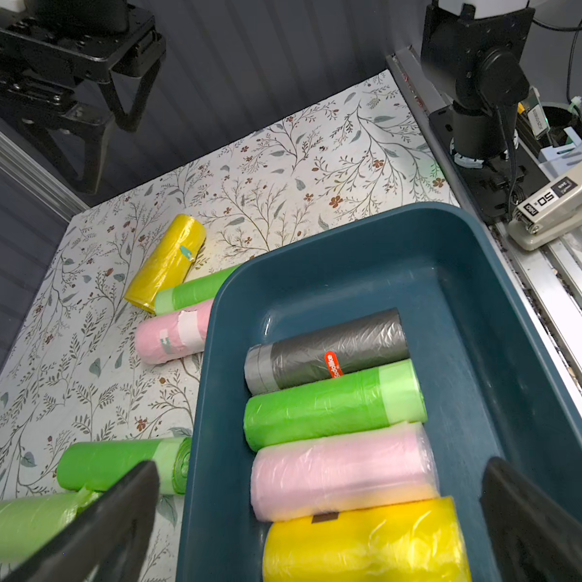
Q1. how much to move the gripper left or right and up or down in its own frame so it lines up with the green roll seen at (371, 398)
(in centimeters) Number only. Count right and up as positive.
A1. 4.0, -9.0

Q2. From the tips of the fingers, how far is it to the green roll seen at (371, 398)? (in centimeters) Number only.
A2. 15.5

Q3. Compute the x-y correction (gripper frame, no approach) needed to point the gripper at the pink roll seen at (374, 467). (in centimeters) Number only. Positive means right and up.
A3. 3.7, -10.3

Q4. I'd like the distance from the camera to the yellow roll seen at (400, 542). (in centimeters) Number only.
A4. 19.0

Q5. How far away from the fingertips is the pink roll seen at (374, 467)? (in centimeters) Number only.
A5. 13.4

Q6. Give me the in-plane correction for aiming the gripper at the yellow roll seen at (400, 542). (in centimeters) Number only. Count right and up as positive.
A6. 4.8, -12.1

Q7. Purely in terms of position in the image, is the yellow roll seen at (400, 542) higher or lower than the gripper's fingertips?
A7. lower

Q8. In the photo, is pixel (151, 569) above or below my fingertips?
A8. below

